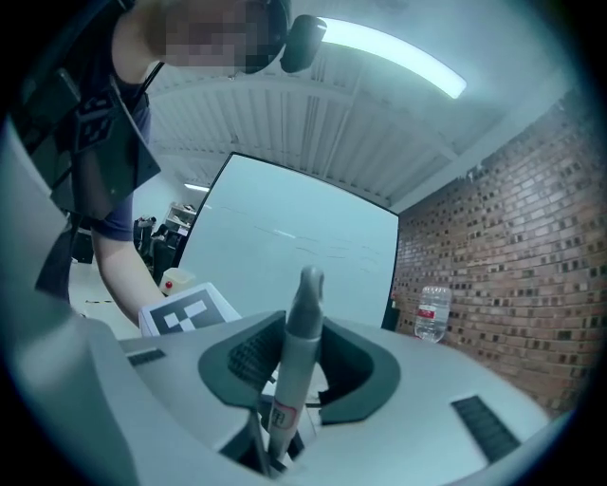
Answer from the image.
Input: In this picture, how far from the camera is the surface at <358, 284>? A rough figure will do. Reply in plain English.
Output: The z-distance from the camera to the surface at <358, 284> is 739 mm.
Input: camera to the slim grey handle @ <298, 332> distance pls
A rough figure will do. Reply in plain English.
Output: Along the camera's viewing axis, the slim grey handle @ <298, 332> is 82 mm out.
Input: Range to the surface at <308, 120>? A rough figure will do. Reply in plain English.
Output: The surface at <308, 120> is at a depth of 1459 mm.
Input: Where along the depth axis is the surface at <303, 329>, counting from the camera? A rough figure will do. Reply in plain English.
Output: Judging by eye, the surface at <303, 329> is 82 mm from the camera.
Input: Could you estimate how far the surface at <327, 242> is from the camera? A rough figure will do. Reply in plain English.
Output: From where the picture was taken, the surface at <327, 242> is about 749 mm away.
Input: Tell me the distance between the camera and the surface at <413, 211>. A rough figure will do. Reply in plain English.
Output: Relative to the camera, the surface at <413, 211> sits at a depth of 1648 mm.
Input: In the actual world, the surface at <303, 329> is how far from the slim grey handle @ <298, 332>? A rough figure will do. Reply in plain English.
Output: As the crow flies, the surface at <303, 329> to the slim grey handle @ <298, 332> is 4 mm.
Input: please estimate depth for the surface at <336, 309>
A rough figure will do. Reply in plain English.
Output: The surface at <336, 309> sits 691 mm from the camera.
